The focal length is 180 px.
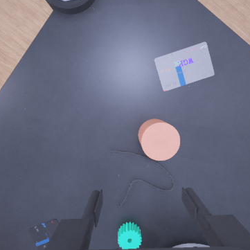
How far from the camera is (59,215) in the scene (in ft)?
1.058

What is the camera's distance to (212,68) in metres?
0.292

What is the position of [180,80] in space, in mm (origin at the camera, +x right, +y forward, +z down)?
(89, 294, -71)

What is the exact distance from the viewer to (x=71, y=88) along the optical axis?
0.295 meters

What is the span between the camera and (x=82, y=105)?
0.299 m

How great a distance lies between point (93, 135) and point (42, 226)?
0.612 feet

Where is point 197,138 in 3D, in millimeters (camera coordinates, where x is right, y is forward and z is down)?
(122, 307, 22)

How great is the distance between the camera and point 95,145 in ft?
1.008

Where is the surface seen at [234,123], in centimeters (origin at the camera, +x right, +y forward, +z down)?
(18.2, 30.5, -0.3)

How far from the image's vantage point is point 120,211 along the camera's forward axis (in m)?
0.323

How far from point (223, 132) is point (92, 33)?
0.868 ft

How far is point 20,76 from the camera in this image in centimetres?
29.2

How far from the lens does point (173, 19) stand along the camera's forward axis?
0.283m

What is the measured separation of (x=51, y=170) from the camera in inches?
12.29
